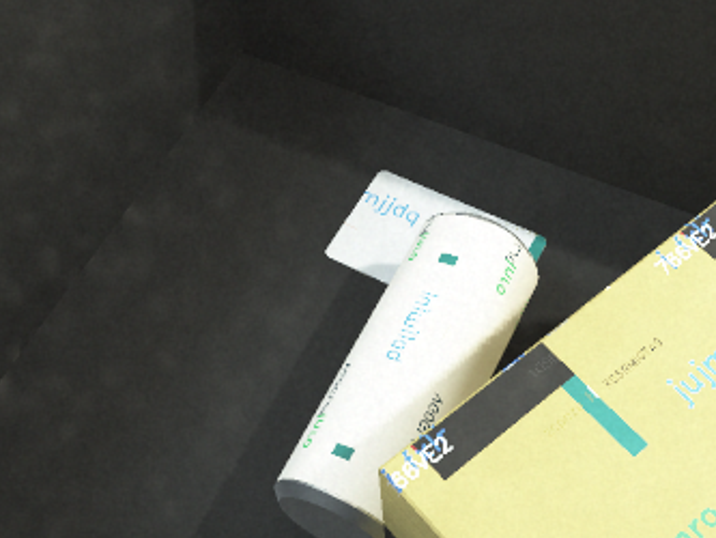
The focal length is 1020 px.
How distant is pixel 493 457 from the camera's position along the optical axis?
22.8cm

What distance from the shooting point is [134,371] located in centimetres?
43.2

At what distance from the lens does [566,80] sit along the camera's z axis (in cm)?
43.2

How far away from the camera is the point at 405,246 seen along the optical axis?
458mm

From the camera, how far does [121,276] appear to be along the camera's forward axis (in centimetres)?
45.8

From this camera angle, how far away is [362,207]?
470mm

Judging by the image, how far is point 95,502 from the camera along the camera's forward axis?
40.1 centimetres

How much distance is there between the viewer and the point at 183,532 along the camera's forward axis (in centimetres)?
39.3

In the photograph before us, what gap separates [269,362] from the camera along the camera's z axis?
43.1 cm
